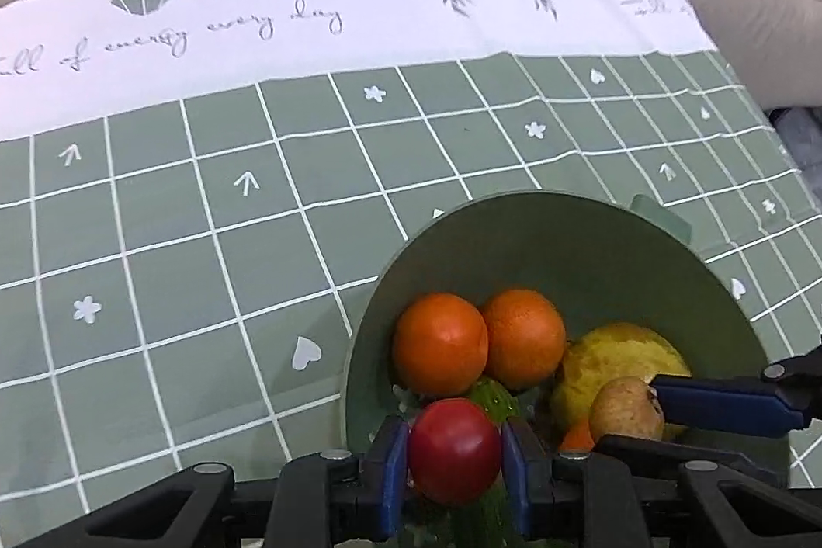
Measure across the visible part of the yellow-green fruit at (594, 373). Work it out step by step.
Real span ≈ 5.6 cm
Endpoints: (554, 391), (668, 341)
Span in pixels = √((668 - 554)² + (391 - 341)²) = 124 px
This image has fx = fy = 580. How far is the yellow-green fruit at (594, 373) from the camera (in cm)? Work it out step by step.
Distance from the camera = focal length × real span / span in pixels = 580 × 5.6 / 124 = 26.2 cm
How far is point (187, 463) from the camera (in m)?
0.215
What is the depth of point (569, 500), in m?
0.103
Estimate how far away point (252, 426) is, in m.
0.232
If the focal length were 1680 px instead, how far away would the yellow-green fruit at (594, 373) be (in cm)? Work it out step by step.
Distance from the camera = focal length × real span / span in pixels = 1680 × 5.6 / 124 = 75.9 cm
